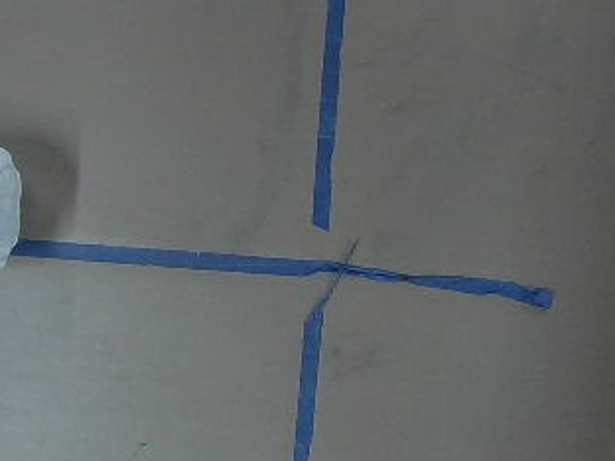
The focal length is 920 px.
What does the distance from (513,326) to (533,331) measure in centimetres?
1.2

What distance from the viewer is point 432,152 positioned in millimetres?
532

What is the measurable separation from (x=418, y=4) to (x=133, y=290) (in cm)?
23.4

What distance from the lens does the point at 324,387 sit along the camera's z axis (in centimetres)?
53.2

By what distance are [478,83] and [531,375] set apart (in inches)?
6.74

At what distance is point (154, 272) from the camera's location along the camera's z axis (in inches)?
20.85

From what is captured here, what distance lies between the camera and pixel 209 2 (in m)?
0.529

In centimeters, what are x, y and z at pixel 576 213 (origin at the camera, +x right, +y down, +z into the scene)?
(15.5, -1.0, 53.4)

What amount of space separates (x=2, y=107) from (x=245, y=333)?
19.3cm

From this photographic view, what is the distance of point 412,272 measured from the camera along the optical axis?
1.747 feet

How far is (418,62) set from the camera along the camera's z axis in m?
0.532

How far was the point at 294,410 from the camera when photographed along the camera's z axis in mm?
532

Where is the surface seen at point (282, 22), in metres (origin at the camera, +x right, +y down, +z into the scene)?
(-0.014, -0.120, 0.530)

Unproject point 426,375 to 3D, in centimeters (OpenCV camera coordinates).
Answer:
(6.9, 8.4, 53.3)

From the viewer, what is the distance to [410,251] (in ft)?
1.747

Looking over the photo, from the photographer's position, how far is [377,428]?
53.3 cm

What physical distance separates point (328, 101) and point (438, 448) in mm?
211

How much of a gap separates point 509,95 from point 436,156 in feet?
0.179
